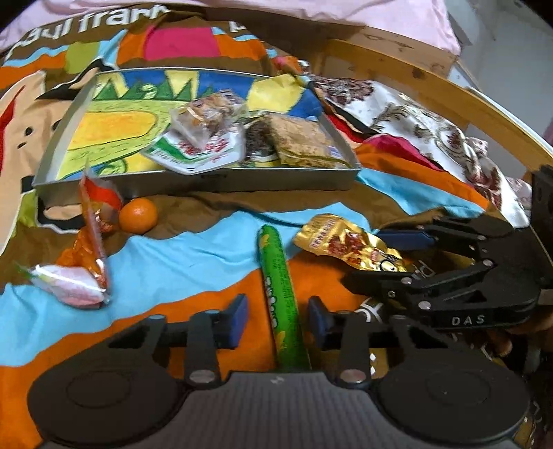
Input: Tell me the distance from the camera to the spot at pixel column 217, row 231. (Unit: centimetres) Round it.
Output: about 20 cm
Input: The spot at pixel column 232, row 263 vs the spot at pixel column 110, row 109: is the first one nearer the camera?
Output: yes
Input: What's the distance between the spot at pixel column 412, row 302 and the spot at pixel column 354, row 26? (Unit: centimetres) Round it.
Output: about 70 cm
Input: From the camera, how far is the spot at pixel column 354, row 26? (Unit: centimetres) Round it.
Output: about 48 cm
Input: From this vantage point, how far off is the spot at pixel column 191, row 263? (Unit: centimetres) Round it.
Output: about 18 cm
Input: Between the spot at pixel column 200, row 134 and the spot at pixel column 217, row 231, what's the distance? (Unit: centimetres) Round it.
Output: about 10 cm
